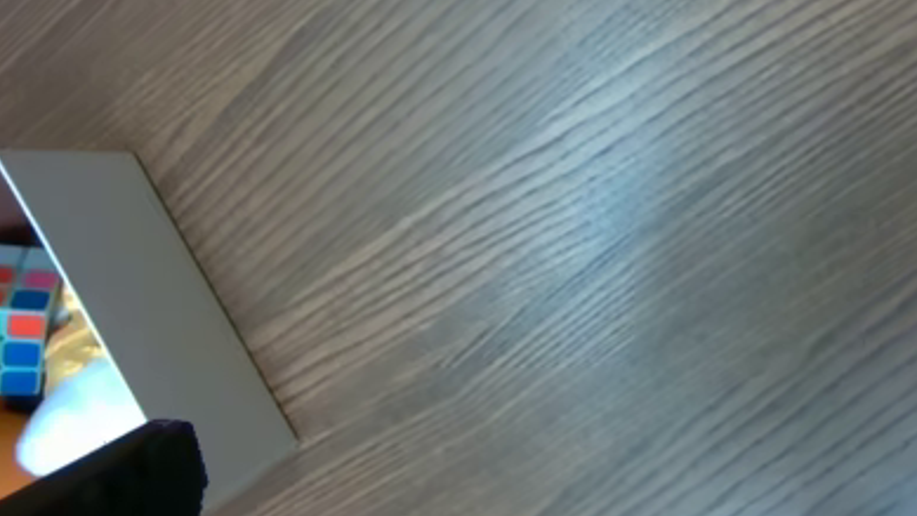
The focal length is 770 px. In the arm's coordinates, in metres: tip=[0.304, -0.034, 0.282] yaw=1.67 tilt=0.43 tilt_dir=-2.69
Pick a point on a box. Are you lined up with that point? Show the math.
Box: at (69, 201)
Where the gripper would land: (645, 241)
Error right in the image ≈ -0.274 m
Error up in the image ≈ 0.019 m
Image right, in the arm's axes = (cos(yaw), sin(yaw)) = (cos(1.67), sin(1.67)) = (-0.099, 0.995)
Image up, in the arm's axes = (-sin(yaw), cos(yaw)) = (-0.995, -0.099)
Move = error right · image right + error up · image up = -0.274 · (-0.099, 0.995) + 0.019 · (-0.995, -0.099) = (0.008, -0.275) m
New position = tip + move = (0.304, -0.034) + (0.008, -0.275) = (0.312, -0.309) m
Length of the move = √(0.008² + (-0.275)²) = 0.275 m
Lined up (within 0.02 m)? 0.275 ≥ 0.02, so no
